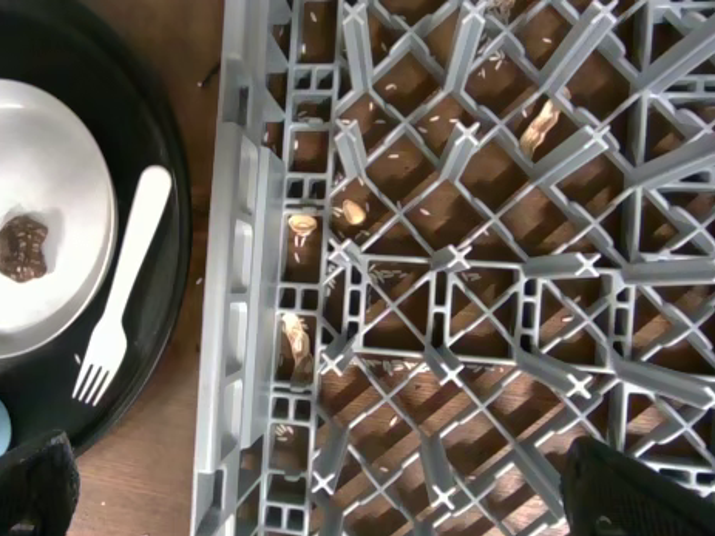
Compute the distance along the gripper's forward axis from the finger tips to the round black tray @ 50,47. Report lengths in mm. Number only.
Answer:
311
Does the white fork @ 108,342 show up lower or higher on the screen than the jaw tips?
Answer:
Higher.
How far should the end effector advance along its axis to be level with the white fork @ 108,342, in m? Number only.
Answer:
0.210
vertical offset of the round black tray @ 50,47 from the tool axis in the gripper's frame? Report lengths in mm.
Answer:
74 up
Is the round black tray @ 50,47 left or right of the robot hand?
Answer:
left
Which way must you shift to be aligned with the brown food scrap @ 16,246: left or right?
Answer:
left
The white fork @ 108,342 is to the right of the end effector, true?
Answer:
No.
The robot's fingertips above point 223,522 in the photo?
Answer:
Yes.
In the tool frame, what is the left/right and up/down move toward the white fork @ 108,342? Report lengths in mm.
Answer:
136 left, 105 down
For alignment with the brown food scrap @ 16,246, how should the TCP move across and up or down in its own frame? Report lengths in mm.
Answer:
203 left, 50 down
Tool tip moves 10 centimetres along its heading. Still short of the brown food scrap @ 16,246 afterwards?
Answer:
Yes.
